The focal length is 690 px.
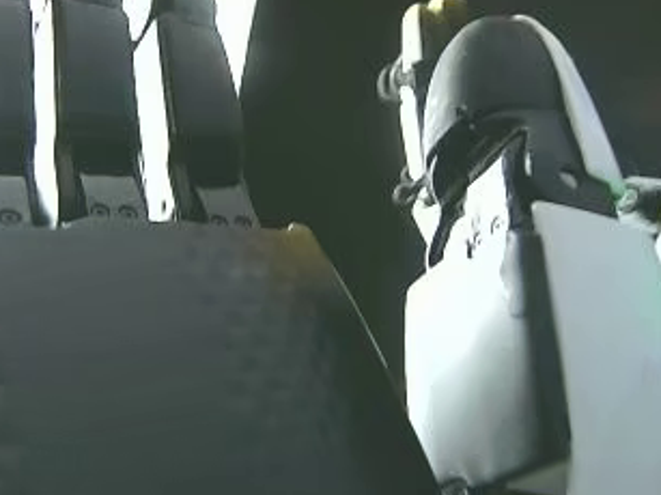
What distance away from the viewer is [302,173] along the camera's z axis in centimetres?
72.8

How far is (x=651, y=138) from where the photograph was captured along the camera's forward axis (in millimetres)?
724

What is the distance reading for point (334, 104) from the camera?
0.721 m

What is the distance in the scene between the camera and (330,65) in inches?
27.96

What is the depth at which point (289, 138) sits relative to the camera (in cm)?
71.5

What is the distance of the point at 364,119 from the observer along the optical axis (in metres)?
0.731

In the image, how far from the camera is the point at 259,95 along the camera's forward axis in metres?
0.697

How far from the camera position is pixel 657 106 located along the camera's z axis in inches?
28.44

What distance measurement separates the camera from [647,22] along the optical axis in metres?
0.718
